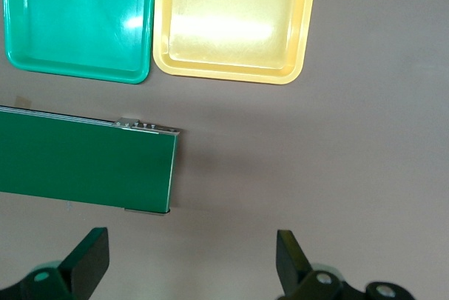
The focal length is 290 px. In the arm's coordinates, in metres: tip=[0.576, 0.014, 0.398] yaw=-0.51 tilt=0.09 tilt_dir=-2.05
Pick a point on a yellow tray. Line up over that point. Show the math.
Yellow tray: at (234, 13)
Spot straight below the gripper: (205, 119)
Offset right in the image ≈ 0.056 m
Offset up in the image ≈ 0.193 m
Image right, in the arm's axes = (cos(yaw), sin(yaw)) = (cos(-0.51), sin(-0.51)) = (0.873, -0.488)
Image up, in the arm's axes = (-sin(yaw), cos(yaw)) = (0.488, 0.873)
Move = offset right × image right + offset up × image up = 0.056 × (0.873, -0.488) + 0.193 × (0.488, 0.873) = (0.143, 0.141) m
Target = tip + move = (0.576, 0.014) + (0.143, 0.141) = (0.719, 0.155) m
Distance to move = √(0.143² + 0.141²) = 0.201 m
Lined up already (within 0.02 m)? 0.201 ≥ 0.02, so no
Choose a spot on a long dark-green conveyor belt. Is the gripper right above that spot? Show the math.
Long dark-green conveyor belt: at (72, 161)
Spot straight below the gripper: (205, 119)
Offset right in the image ≈ -0.234 m
Offset up in the image ≈ -0.057 m
Image right, in the arm's axes = (cos(yaw), sin(yaw)) = (cos(-0.51), sin(-0.51)) = (0.873, -0.488)
Image up, in the arm's axes = (-sin(yaw), cos(yaw)) = (0.488, 0.873)
Move = offset right × image right + offset up × image up = -0.234 × (0.873, -0.488) + (-0.057) × (0.488, 0.873) = (-0.232, 0.064) m
Target = tip + move = (0.576, 0.014) + (-0.232, 0.064) = (0.344, 0.078) m
Distance to move = √((-0.232)² + 0.064²) = 0.241 m
Lined up (within 0.02 m)? 0.241 ≥ 0.02, so no
